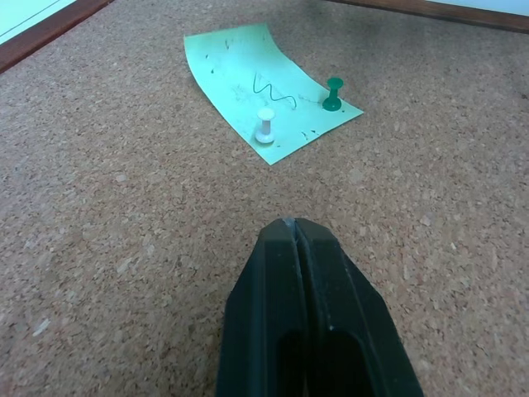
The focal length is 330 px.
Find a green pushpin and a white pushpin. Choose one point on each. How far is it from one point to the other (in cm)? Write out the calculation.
Green pushpin: at (332, 94), depth: about 14.0 cm
White pushpin: at (266, 126), depth: about 12.6 cm
Difference across the image: about 3.3 cm
Depth difference = 14.0 - 12.6 = 1.4 cm
Distance = sqrt(difference across the image^2 + depth difference^2) = sqrt(3.3^2 + 1.4^2) = 3.6 cm
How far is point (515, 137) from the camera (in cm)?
13.5
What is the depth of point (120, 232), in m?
0.106
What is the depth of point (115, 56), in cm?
16.9
